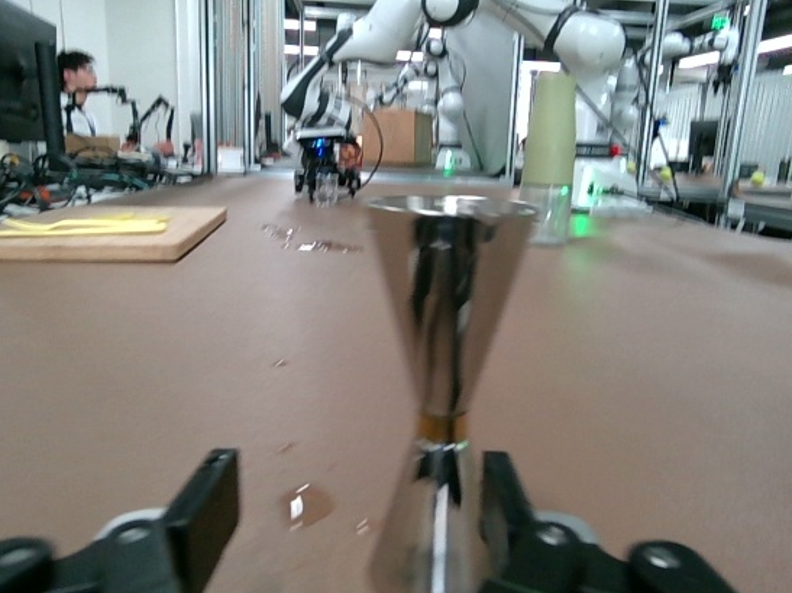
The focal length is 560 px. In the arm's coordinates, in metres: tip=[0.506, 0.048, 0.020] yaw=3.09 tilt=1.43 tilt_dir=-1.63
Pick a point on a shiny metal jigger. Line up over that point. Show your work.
Shiny metal jigger: at (446, 385)
Going straight down, the gripper lands at: (359, 573)
Error right in the picture ~ 0.024 m
Error up in the picture ~ 0.003 m
Picture right, in the arm's axes = (cos(yaw), sin(yaw)) = (cos(3.09), sin(3.09)) = (-0.999, 0.052)
Picture up, in the arm's axes = (-sin(yaw), cos(yaw)) = (-0.052, -0.999)
Move = error right * picture right + error up * picture up = 0.024 * (-0.999, 0.052) + 0.003 * (-0.052, -0.999) = (-0.024, -0.002) m
Goal = tip + move = (0.506, 0.048) + (-0.024, -0.002) = (0.482, 0.046) m
Length of the move = sqrt((-0.024)**2 + (-0.002)**2) = 0.024 m
Lined up to begin with (within 0.02 m)? 0.024 >= 0.02, so no
